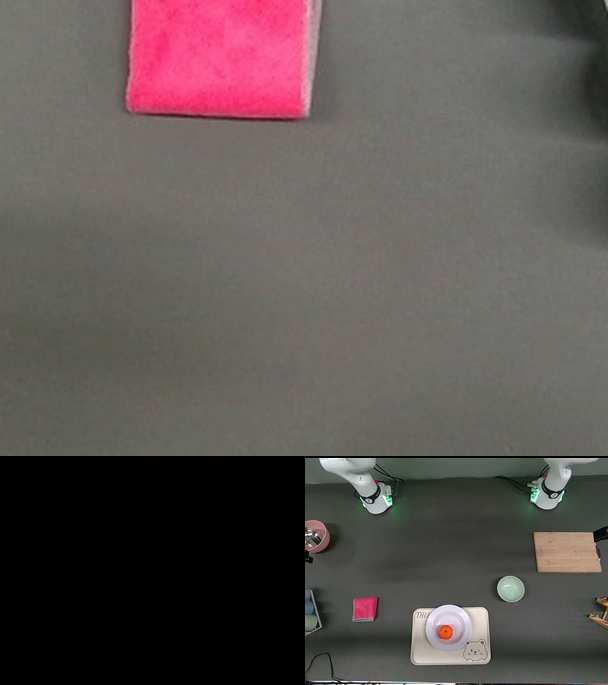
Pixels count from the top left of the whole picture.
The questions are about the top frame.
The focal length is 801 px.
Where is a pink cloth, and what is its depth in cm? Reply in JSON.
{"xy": [221, 21], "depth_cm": 50.8}
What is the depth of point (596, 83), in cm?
52.1
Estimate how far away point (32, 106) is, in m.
0.549
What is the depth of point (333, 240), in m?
0.559
